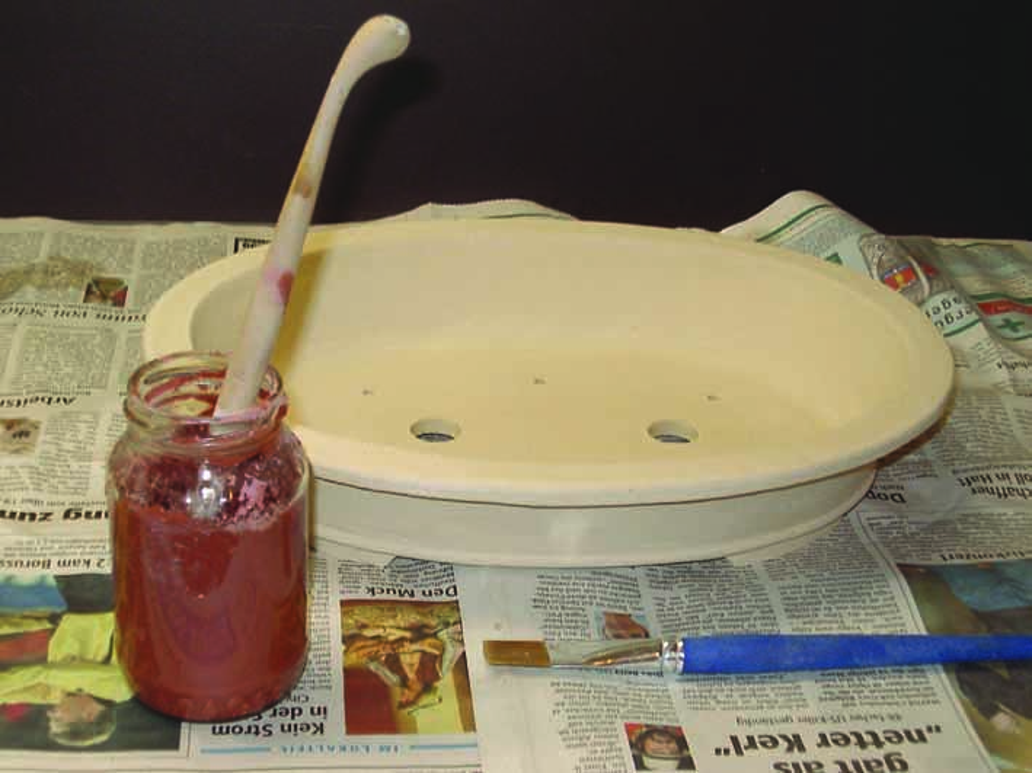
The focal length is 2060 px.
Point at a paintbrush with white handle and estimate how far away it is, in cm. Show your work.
Location: (297, 214)
Endpoints: (221, 415), (379, 16)
Apparent size = √((379 − 221)² + (415 − 16)²) = 429 px
Real size ≈ 15.4 cm
Distance = focal length × real size / apparent size = 2060 × 15.4 / 429 = 73.9 cm
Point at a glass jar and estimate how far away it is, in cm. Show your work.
Location: (208, 542)
Endpoints: (197, 353), (217, 719)
Apparent size = √((217 − 197)² + (719 − 353)²) = 367 px
Real size ≈ 13.5 cm
Distance = focal length × real size / apparent size = 2060 × 13.5 / 367 = 75.8 cm
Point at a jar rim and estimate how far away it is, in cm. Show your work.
Location: (197, 399)
Endpoints: (127, 390), (286, 409)
Apparent size = √((286 − 127)² + (409 − 390)²) = 160 px
Real size ≈ 5.9 cm
Distance = focal length × real size / apparent size = 2060 × 5.9 / 160 = 76.0 cm
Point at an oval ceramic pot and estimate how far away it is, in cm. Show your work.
Location: (575, 389)
Endpoints: (144, 348), (942, 406)
Apparent size = √((942 − 144)² + (406 − 348)²) = 800 px
Real size ≈ 39.6 cm
Distance = focal length × real size / apparent size = 2060 × 39.6 / 800 = 102.0 cm
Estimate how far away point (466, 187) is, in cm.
129.8
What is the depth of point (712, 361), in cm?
107.8
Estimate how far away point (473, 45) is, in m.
1.25
